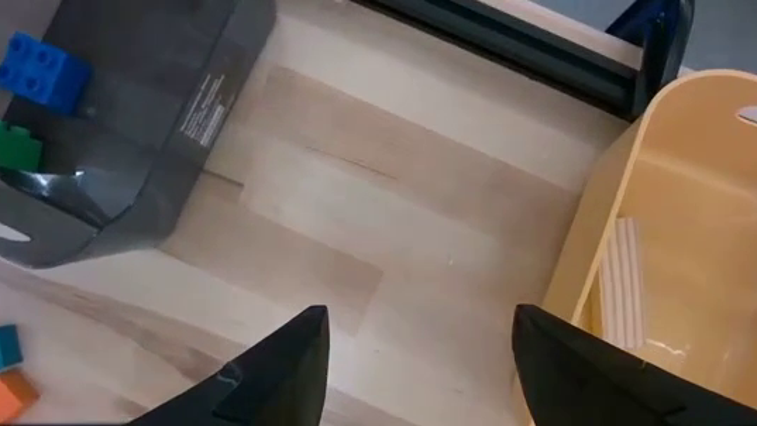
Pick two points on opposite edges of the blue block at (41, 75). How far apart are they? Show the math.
Real span ≈ 3.3 cm
Edge pixels: (31, 101), (54, 46)
Span in the image = √((54 - 31)² + (101 - 46)²) = 60 px
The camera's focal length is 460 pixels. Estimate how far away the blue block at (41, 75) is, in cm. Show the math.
Depth = focal length × real span / span in the image = 460 × 3.3 / 60 = 25.3 cm
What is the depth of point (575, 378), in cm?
7.8
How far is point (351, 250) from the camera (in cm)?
27.3
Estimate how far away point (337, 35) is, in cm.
27.5
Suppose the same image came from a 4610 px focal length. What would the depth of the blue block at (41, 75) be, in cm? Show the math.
Depth = focal length × real span / span in the image = 4610 × 3.3 / 60 = 253.6 cm
